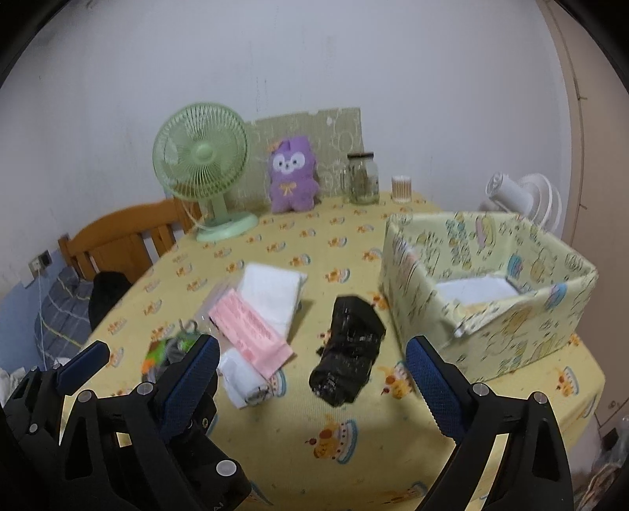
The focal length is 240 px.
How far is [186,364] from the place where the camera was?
8.3cm

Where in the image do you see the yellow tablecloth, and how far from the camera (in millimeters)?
(346, 448), 141 millimeters

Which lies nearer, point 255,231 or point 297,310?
point 297,310

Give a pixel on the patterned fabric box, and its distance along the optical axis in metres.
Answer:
[491, 283], 0.252 metres

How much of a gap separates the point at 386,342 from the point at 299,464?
0.142 meters

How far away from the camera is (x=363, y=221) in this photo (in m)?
0.516

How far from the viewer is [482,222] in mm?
231

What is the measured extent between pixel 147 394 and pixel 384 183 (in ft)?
2.542

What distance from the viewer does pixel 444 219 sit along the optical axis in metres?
0.234

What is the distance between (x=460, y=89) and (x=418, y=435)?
0.911 metres

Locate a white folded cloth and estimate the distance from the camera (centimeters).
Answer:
(273, 293), 24.0 centimeters

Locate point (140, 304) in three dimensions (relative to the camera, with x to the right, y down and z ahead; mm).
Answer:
(-303, 60, 345)

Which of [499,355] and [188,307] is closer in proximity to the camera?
[499,355]

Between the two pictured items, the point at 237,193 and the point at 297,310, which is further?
the point at 237,193

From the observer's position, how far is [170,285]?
0.388 m

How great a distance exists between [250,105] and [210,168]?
1.056 ft

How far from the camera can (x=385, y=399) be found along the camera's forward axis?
0.566ft

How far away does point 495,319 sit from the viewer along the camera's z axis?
0.111 metres

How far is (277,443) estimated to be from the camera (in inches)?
5.91

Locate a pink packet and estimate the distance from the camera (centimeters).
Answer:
[251, 334], 22.0 centimeters

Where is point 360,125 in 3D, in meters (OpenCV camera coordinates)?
(0.143, -0.430, 0.620)
